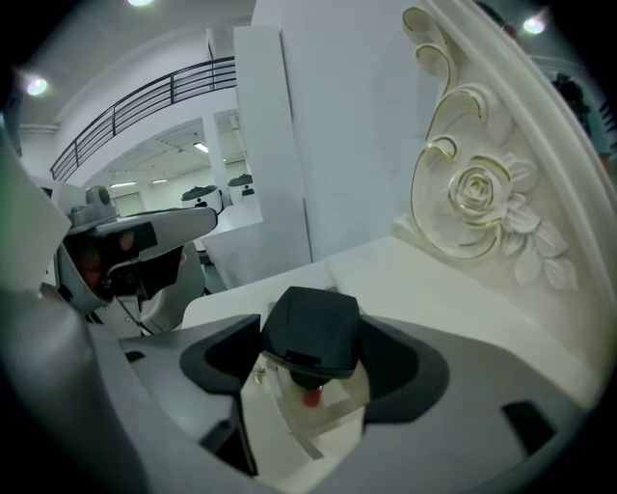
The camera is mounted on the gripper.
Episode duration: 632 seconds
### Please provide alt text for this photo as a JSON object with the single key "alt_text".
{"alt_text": "Fisheye view over a grey and black gripper above a pale surface, with a white ornamental carving on the right and a railed balcony in the background."}

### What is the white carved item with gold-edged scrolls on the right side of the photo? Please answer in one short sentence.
It is part of an ornate white frame decorated with a carved rose and leaves.

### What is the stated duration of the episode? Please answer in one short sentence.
The stated duration of the episode is 632 seconds.

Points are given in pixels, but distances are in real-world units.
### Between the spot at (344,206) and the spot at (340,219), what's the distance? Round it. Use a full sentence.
Measured point to point, the spot at (344,206) and the spot at (340,219) are 2 inches apart.

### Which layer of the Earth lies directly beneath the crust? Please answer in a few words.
The mantle

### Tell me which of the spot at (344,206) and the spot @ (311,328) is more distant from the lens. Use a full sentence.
Between the spot at (344,206) and the spot @ (311,328), the greater distance from the camera belongs to the spot at (344,206).

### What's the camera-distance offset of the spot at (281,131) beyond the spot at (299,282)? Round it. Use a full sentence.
The distance from the camera to the spot at (281,131) exceeds that to the spot at (299,282) by 12 inches.

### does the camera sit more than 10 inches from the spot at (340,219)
Yes.

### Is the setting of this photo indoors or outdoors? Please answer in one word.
Indoors

